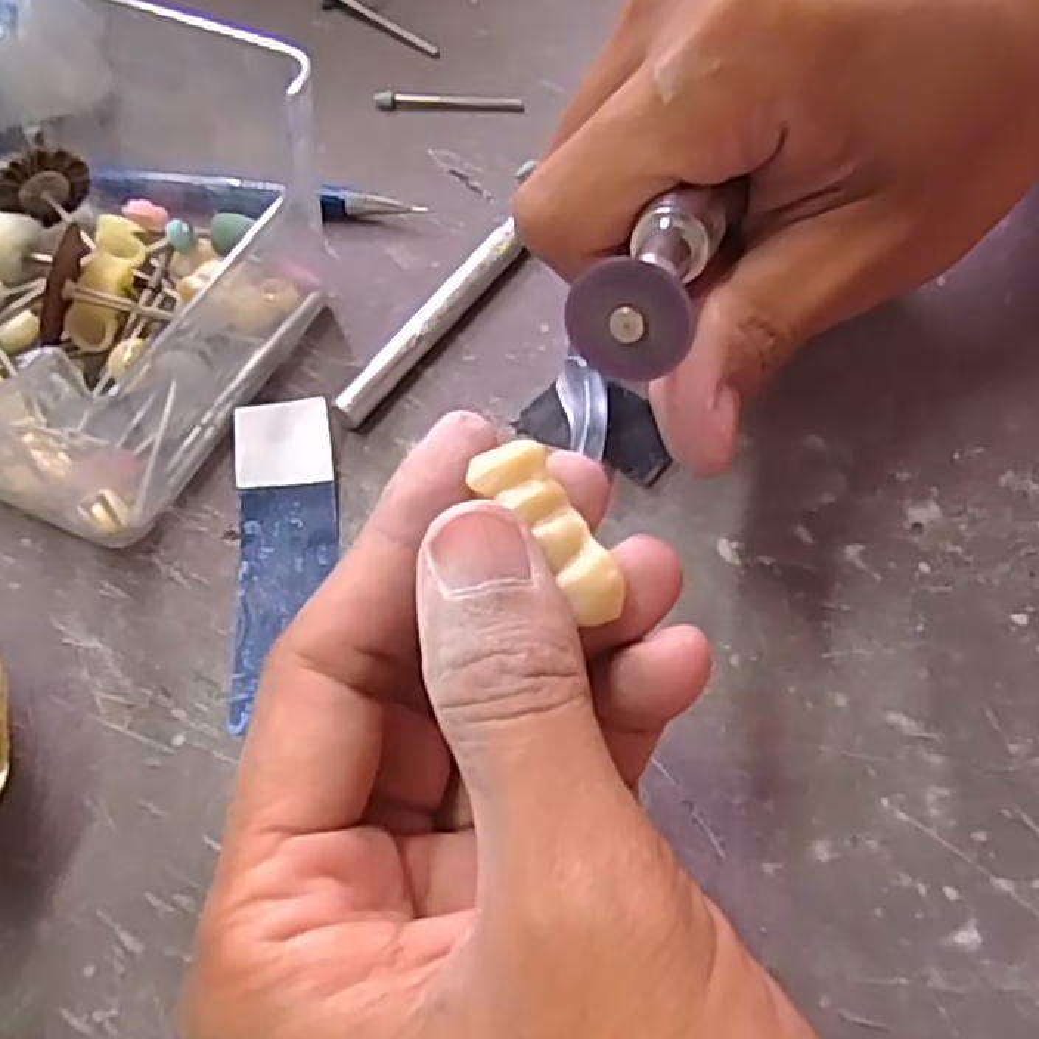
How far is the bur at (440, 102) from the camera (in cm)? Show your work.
Edge pixels: (373, 100), (524, 104)
Physical size ≈ 4.3 cm
Apparent size = sqrt((524 - 373)^2 + (104 - 100)^2) = 151 px
Focal length ≈ 970 px
Distance from the camera = focal length * physical size / apparent size = 970 * 4.3 / 151 = 27.6 cm
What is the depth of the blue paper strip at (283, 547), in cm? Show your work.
Edge pixels: (247, 406), (241, 736)
Physical size ≈ 6.7 cm
Apparent size = sqrt((247 - 241)^2 + (736 - 406)^2) = 330 px
Distance from the camera = focal length * physical size / apparent size = 970 * 6.7 / 330 = 19.7 cm
